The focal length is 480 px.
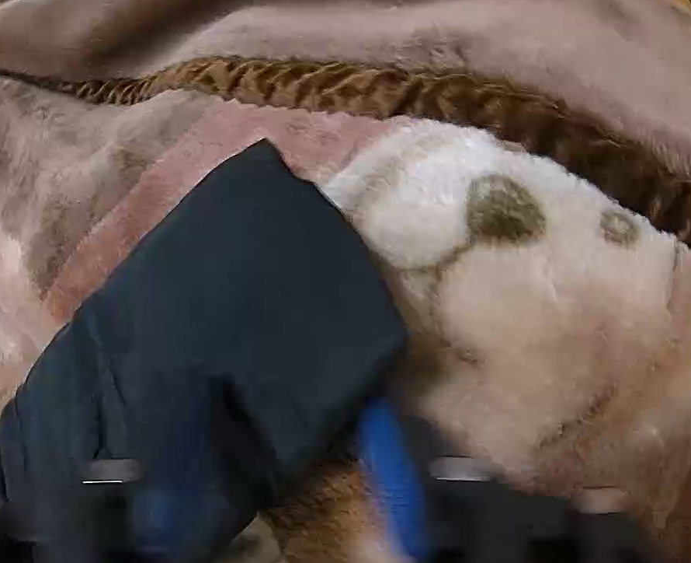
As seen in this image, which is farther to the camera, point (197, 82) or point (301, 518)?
point (197, 82)

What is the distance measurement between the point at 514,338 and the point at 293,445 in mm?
66

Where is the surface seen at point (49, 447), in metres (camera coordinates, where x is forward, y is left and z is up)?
(0.159, 0.117, -0.070)

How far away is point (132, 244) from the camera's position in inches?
8.32

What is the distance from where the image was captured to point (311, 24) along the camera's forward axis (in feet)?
0.836

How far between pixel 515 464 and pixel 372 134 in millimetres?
133

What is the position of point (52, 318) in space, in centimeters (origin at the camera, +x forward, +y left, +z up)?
(20.9, 14.7, -2.0)

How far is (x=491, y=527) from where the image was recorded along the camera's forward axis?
71 mm

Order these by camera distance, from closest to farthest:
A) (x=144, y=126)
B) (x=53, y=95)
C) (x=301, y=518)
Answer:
(x=301, y=518)
(x=144, y=126)
(x=53, y=95)

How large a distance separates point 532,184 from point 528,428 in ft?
0.258

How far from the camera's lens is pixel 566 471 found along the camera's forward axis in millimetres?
110

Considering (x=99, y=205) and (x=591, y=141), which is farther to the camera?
(x=99, y=205)

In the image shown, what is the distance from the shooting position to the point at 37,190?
0.275m

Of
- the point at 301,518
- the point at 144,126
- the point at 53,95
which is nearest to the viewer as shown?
the point at 301,518

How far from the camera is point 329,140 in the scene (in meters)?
0.201

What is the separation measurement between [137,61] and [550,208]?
0.339 meters

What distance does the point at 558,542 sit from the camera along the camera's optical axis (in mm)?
72

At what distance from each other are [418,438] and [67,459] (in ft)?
0.445

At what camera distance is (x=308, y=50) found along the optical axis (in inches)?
9.29

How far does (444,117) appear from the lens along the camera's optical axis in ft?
0.591

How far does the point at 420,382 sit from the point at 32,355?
0.773 ft

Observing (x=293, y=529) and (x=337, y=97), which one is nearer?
(x=293, y=529)

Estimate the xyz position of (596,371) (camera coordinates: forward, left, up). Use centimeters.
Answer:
(11.8, -7.0, -2.5)
